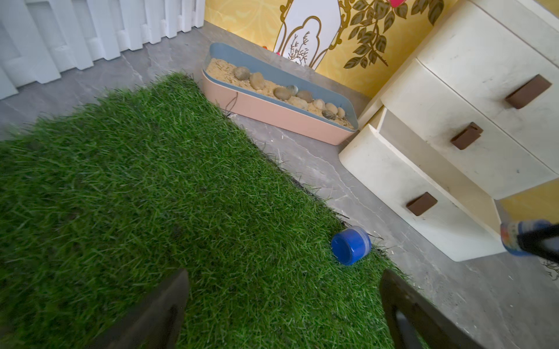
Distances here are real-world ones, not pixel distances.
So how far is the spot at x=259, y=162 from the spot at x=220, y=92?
0.104 m.
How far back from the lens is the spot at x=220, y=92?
0.262 m.
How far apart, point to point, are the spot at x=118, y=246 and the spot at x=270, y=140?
0.210 m.
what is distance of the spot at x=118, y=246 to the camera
0.154 m.
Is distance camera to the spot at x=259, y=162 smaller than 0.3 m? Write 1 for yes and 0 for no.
1
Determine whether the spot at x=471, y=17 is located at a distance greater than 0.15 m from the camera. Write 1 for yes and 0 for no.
1
